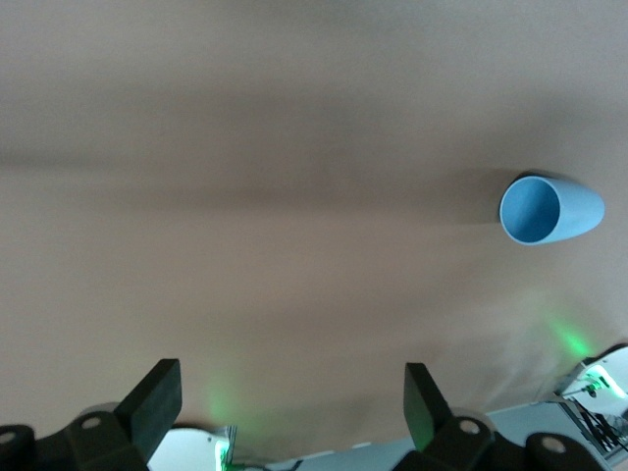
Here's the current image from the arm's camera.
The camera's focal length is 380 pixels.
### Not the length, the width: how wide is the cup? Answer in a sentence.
My estimate is 7.1 cm.

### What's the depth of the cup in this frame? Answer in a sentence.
I'd estimate 45.6 cm.

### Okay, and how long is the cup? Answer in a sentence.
My estimate is 12.1 cm.

